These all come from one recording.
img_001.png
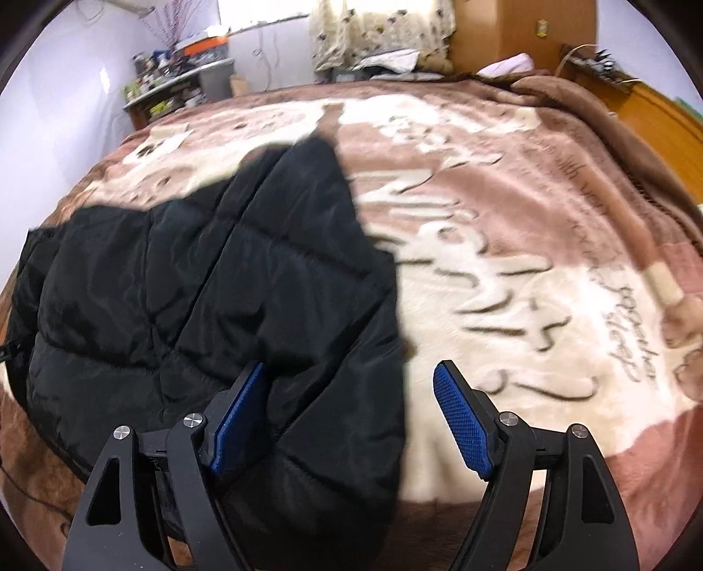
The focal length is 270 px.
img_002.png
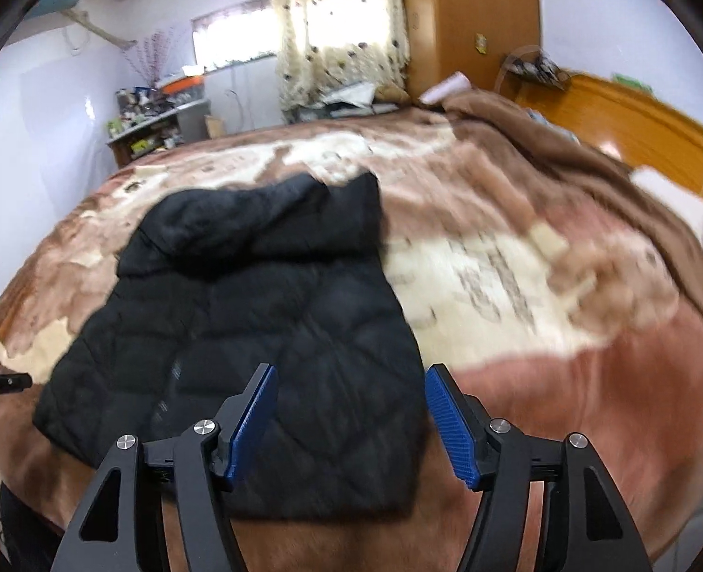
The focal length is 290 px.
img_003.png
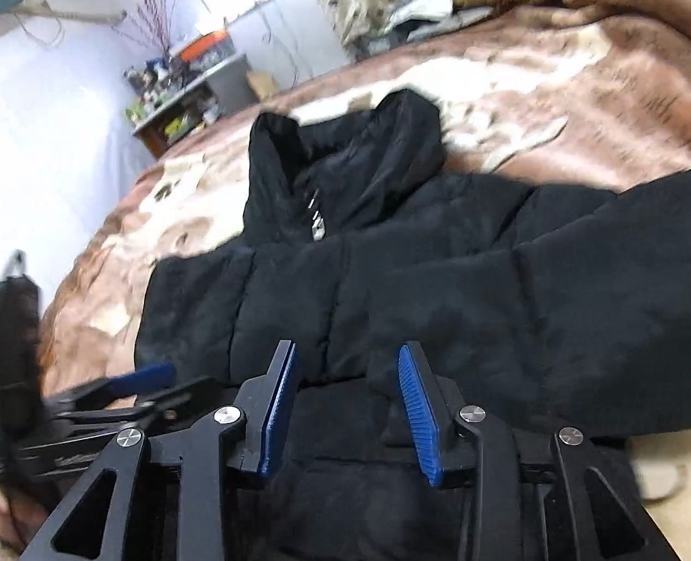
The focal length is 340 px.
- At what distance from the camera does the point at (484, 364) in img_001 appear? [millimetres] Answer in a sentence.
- I'd say 216 millimetres.
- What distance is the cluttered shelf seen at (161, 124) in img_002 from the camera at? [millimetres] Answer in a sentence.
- It's 1526 millimetres away.
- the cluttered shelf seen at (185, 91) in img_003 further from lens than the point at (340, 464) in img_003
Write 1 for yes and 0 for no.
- 1
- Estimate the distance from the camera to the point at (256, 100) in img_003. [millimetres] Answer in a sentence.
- That's 1711 millimetres.
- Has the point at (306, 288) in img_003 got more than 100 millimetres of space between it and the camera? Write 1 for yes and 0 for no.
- 1
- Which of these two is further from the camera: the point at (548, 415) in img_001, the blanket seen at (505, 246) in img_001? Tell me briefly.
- the blanket seen at (505, 246) in img_001
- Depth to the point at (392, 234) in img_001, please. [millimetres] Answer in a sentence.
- That's 316 millimetres.
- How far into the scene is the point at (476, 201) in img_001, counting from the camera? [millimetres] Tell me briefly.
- Looks like 344 millimetres.
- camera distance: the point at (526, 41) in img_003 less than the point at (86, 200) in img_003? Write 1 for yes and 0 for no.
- 1
